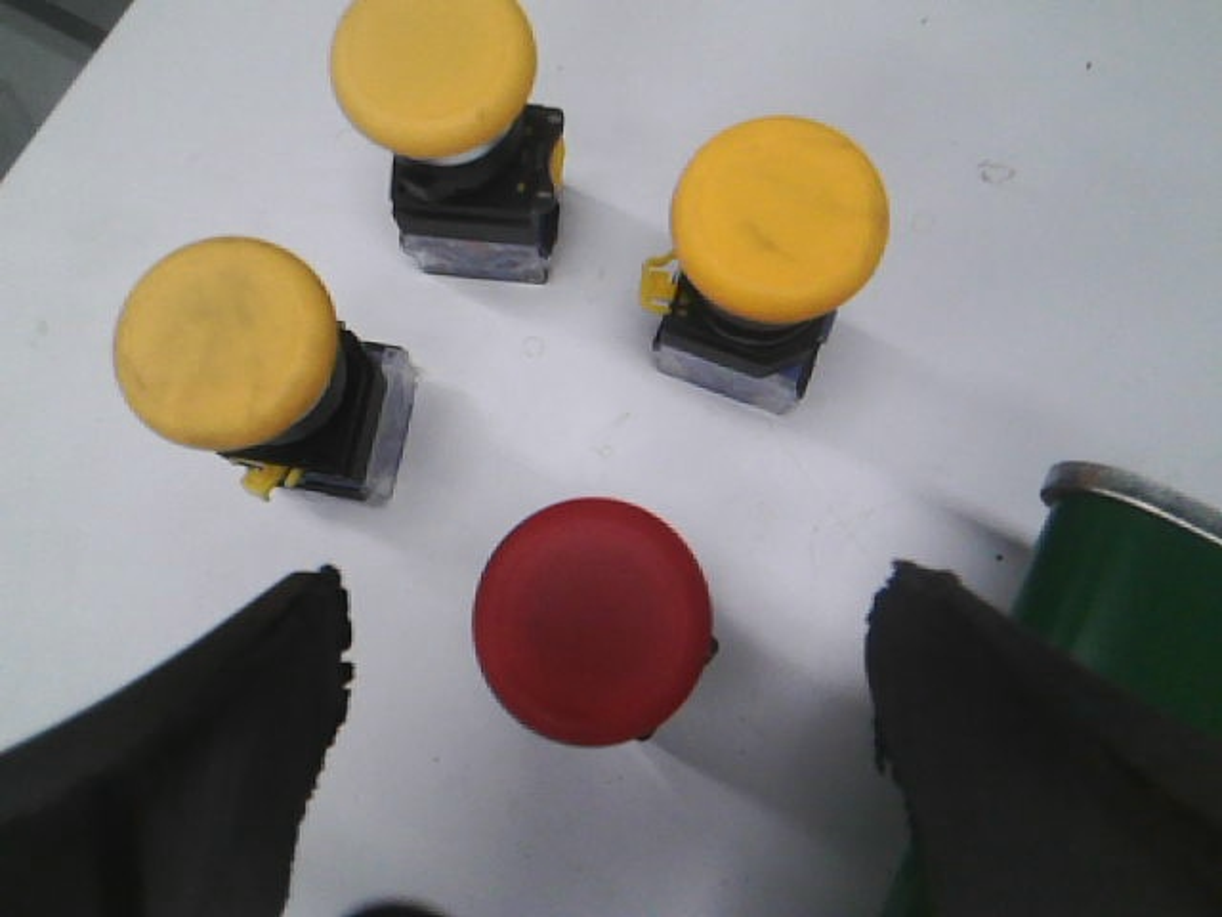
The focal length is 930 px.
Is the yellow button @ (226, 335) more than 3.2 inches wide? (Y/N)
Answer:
N
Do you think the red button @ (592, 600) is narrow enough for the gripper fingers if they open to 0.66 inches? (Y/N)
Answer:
N
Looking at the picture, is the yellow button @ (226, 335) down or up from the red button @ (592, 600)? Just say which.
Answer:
up
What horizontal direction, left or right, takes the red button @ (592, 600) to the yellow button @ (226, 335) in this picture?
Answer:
left
